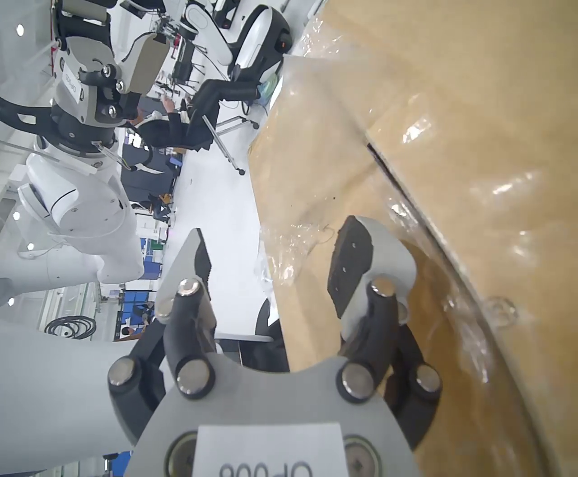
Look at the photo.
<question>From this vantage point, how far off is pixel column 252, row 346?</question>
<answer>Around 77.0 cm</answer>
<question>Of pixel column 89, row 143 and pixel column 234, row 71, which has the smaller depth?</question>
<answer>Pixel column 89, row 143</answer>
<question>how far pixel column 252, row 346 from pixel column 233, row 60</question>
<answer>Around 214.1 cm</answer>
